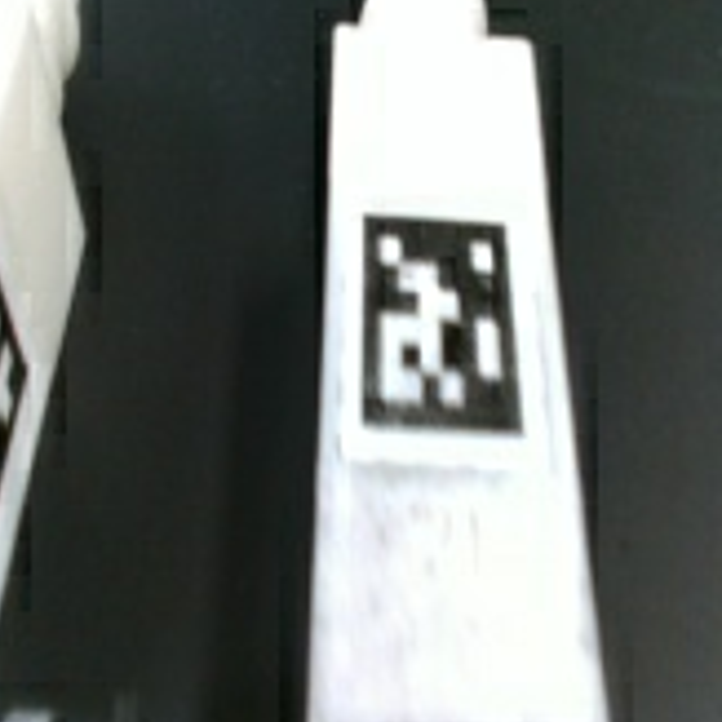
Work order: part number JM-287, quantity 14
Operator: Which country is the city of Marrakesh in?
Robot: Morocco
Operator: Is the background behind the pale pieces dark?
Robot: Yes, the background is very dark.
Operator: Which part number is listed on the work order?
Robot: JM-287
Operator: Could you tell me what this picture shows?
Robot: It shows a long white piece with a black-and-white square-patterned marker on it against a dark background, with part of another white piece at the left edge.
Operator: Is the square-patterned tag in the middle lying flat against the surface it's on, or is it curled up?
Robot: It is lying flat against the surface.
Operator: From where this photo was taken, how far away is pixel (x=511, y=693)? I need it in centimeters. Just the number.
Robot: 6.7
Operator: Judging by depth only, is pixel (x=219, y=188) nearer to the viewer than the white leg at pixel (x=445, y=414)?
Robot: nope
